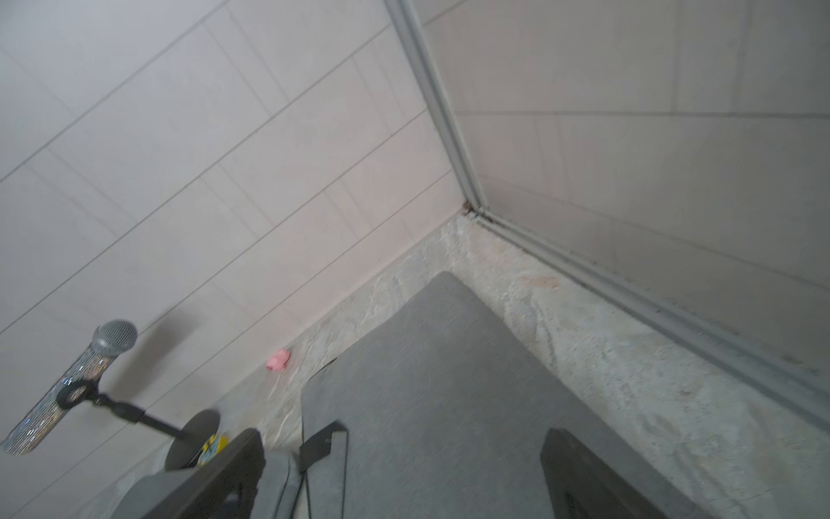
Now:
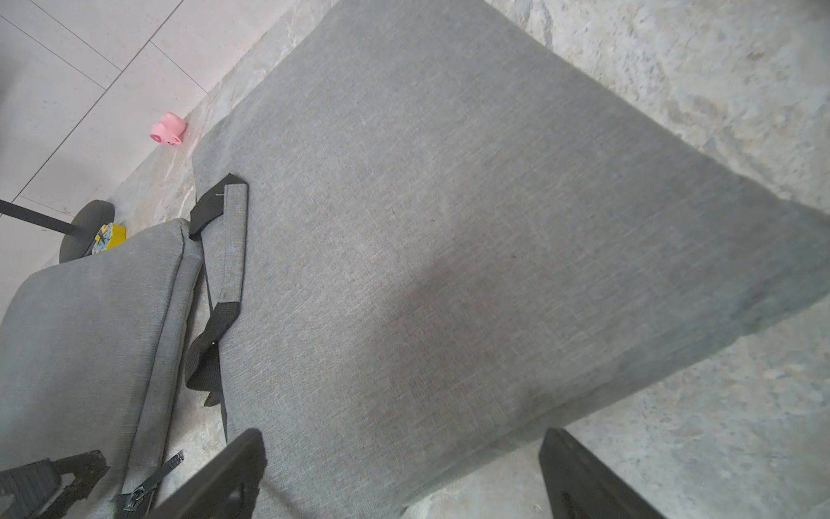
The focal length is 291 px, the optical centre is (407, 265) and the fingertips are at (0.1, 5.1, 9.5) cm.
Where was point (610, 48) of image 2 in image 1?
[593, 365]
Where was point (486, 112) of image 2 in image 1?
[520, 415]
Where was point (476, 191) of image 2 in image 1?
[522, 480]
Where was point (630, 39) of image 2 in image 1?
[604, 362]
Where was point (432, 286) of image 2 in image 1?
out of view
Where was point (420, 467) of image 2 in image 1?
out of view
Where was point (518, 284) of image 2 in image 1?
out of view
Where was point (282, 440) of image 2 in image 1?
out of view
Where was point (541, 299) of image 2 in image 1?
out of view
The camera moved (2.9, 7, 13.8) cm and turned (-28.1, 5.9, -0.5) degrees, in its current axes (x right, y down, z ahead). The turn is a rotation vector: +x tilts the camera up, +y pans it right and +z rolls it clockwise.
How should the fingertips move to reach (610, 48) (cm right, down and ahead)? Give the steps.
Same point in image 1: (593, 365)
Lens distortion: small, but non-square pixels can throw off triangulation
Estimated depth ≈ 18.1 cm
Right of the camera ≈ 12.7 cm
Down from the camera ≈ -12.6 cm
Offset = (right, down, depth) − fingertips = (12.7, -12.6, 18.1) − (0.1, 5.1, 9.5) = (12.6, -17.7, 8.6) cm
Between the fingers? no
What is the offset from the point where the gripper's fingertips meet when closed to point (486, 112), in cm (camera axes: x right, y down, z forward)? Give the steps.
Same point in image 1: (520, 415)
Lens distortion: small, but non-square pixels can throw off triangulation
Estimated depth ≈ 18.6 cm
Right of the camera ≈ 5.0 cm
Down from the camera ≈ -9.2 cm
Offset = (right, down, depth) − fingertips = (5.0, -9.2, 18.6) − (0.1, 5.1, 9.5) = (4.9, -14.3, 9.1) cm
Between the fingers? no
